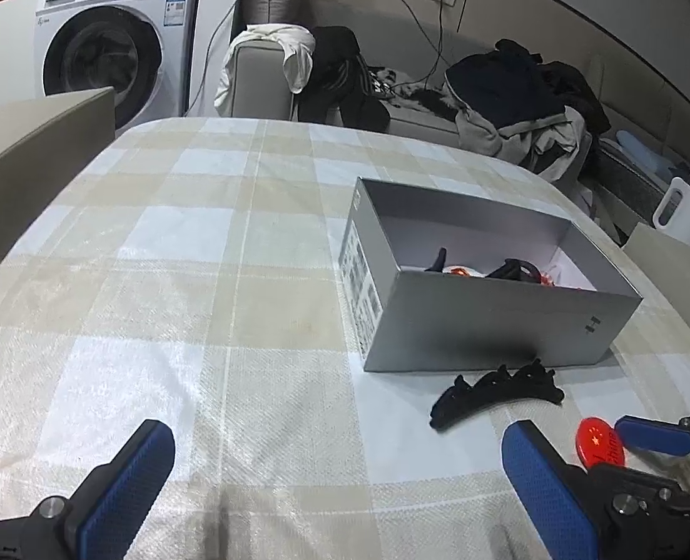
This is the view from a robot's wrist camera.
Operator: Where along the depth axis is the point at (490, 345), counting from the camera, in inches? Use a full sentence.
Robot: The camera sees the point at (490, 345) at a depth of 8 in.
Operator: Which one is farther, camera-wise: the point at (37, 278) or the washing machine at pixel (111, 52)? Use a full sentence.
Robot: Given the point at (37, 278) and the washing machine at pixel (111, 52), the farther one from the lens is the washing machine at pixel (111, 52).
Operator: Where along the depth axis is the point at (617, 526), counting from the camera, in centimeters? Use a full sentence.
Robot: The distance from the camera to the point at (617, 526) is 5 cm.
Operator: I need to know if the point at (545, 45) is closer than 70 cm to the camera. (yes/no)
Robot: no
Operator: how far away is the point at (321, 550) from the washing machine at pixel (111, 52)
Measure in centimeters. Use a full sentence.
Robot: The washing machine at pixel (111, 52) and the point at (321, 550) are 150 cm apart.
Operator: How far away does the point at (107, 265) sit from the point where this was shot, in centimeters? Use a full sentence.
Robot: In this image, the depth of the point at (107, 265) is roughly 22 cm.
